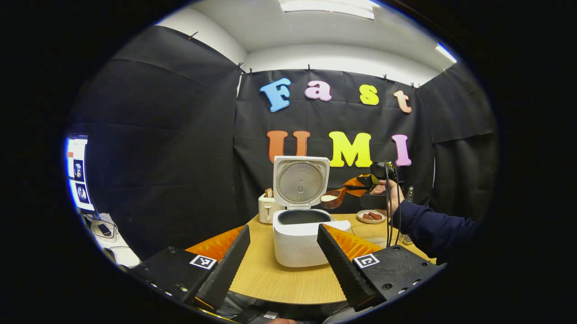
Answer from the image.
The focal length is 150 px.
For the point at [361, 228] versus the point at [272, 171], the deeper object is the point at [272, 171].
The point at [352, 67] lies at a distance from the point at [272, 171] of about 1364 mm.
The camera's distance to the point at [263, 86] comes out to 1023 mm.
